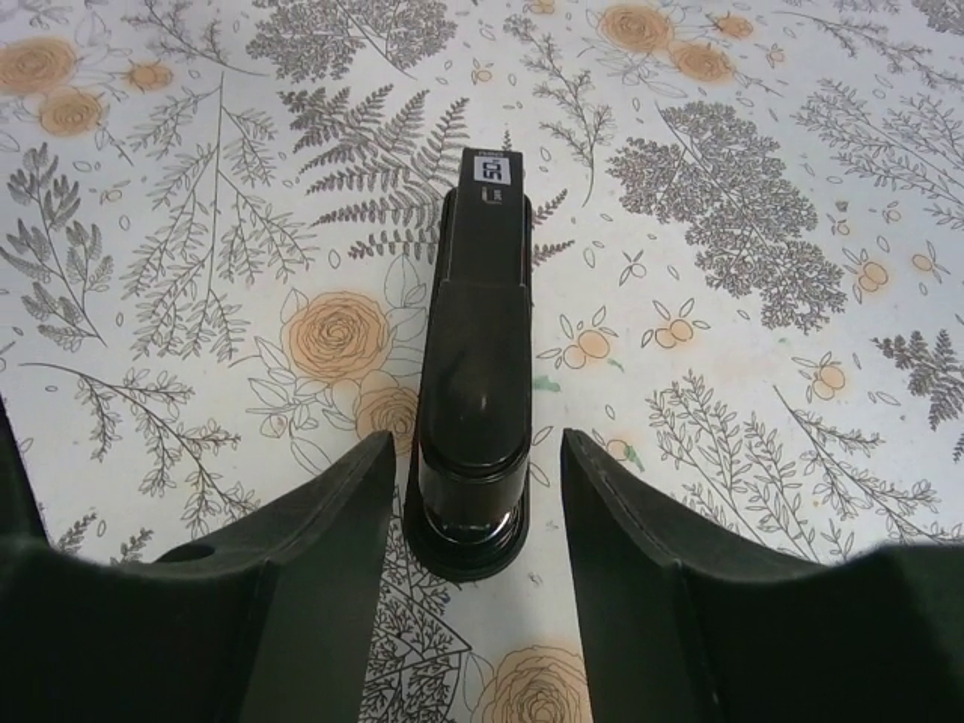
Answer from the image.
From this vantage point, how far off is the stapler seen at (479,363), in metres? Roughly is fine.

approximately 0.15m

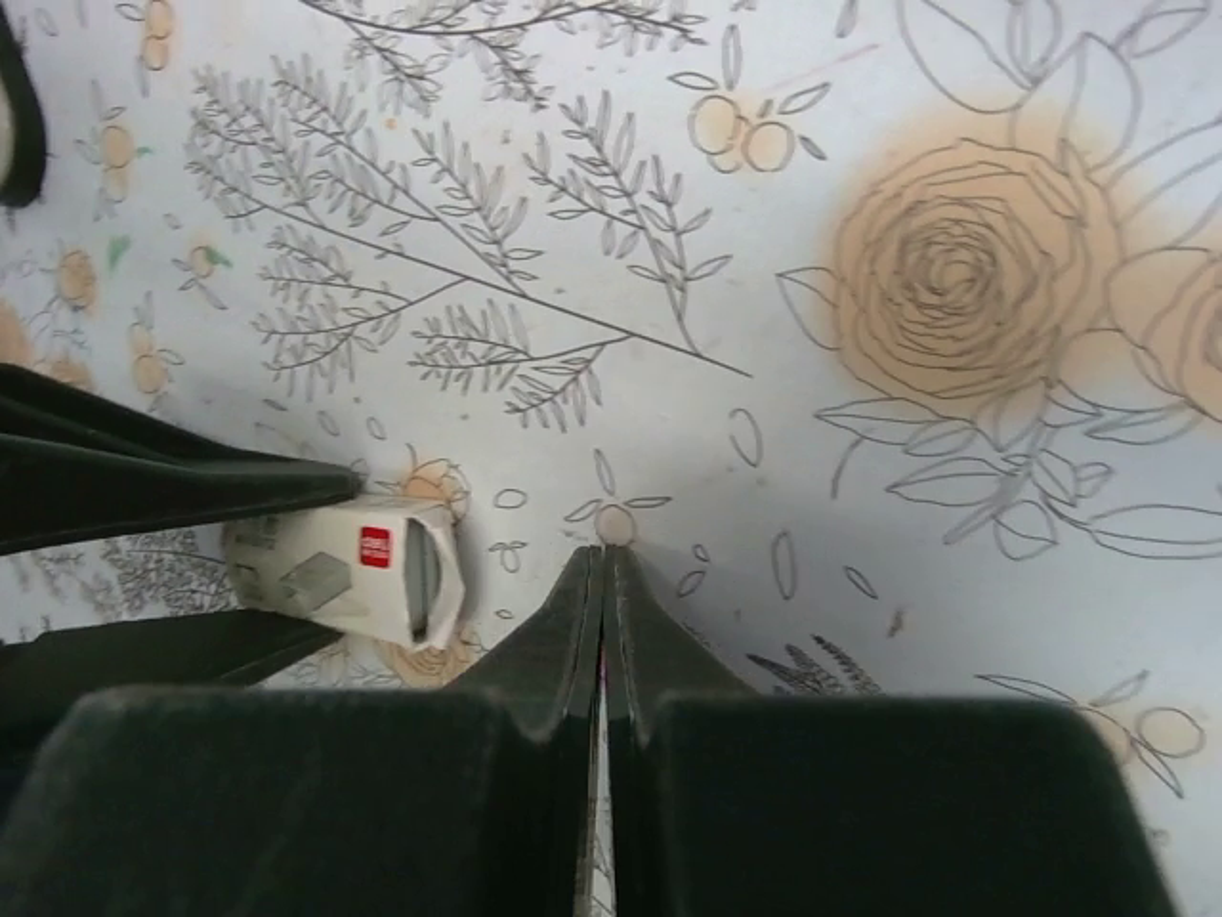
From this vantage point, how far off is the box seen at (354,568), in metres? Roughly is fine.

approximately 0.16m

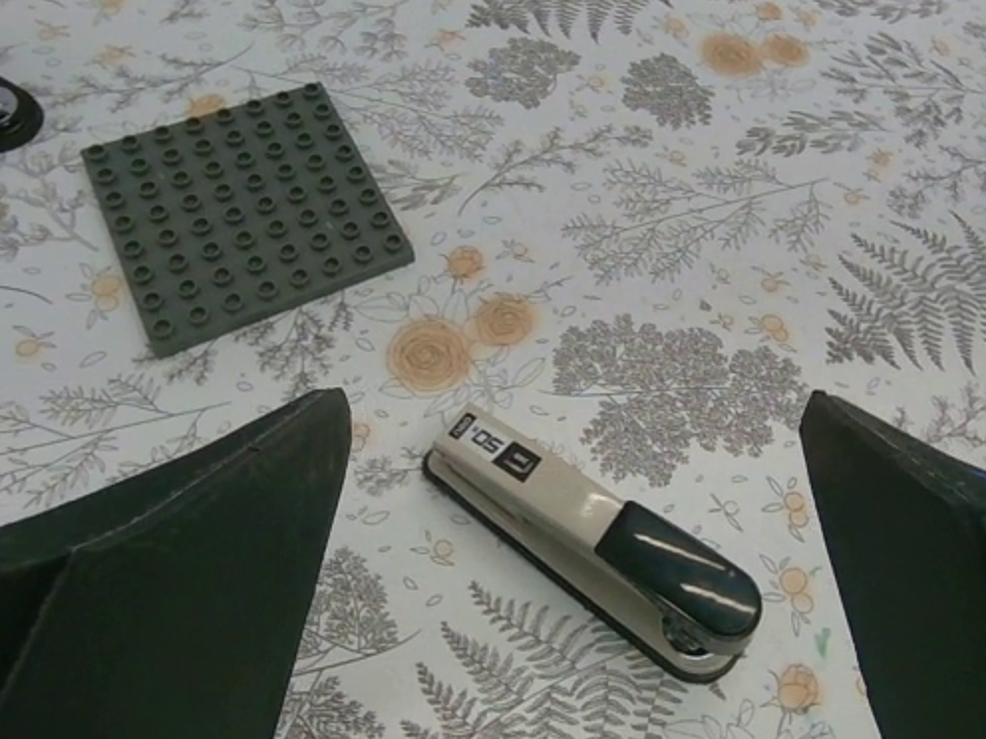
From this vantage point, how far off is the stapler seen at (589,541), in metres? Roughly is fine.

approximately 0.29m

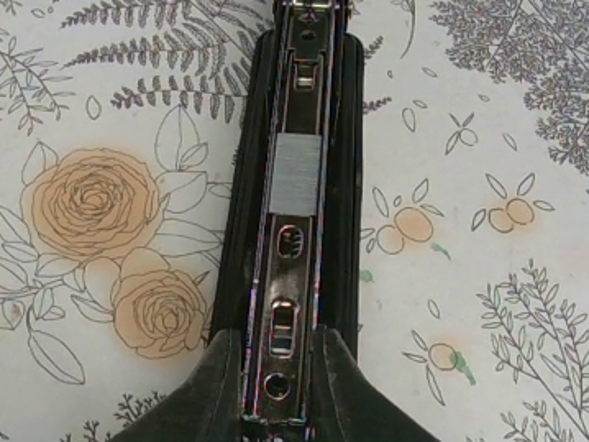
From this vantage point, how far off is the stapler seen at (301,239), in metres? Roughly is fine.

approximately 0.16m

